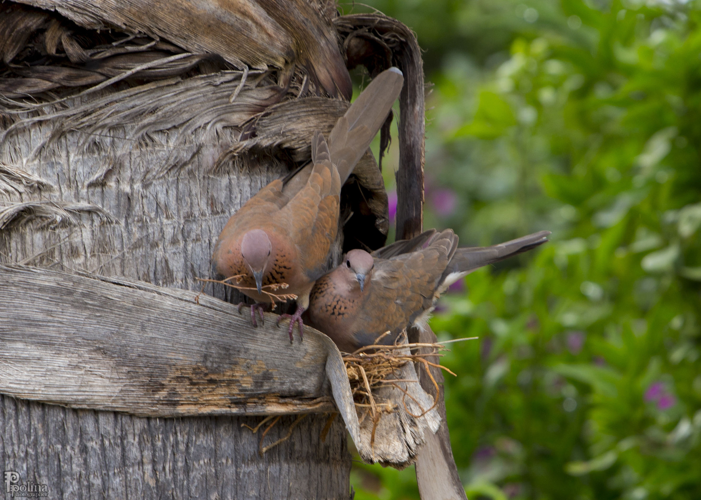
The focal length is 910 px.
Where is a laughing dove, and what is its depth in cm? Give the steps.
Pixel: (303, 208)
Edge pixels: (244, 293), (395, 68)
Apparent span = √((395 − 244)² + (293 − 68)²) = 271 px
Physical span ≈ 21.0 cm
Depth = focal length × physical span ÷ apparent span = 910 × 21.0 ÷ 271 = 70.5 cm
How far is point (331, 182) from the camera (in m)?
0.706
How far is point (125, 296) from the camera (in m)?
0.572
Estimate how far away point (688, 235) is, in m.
0.956
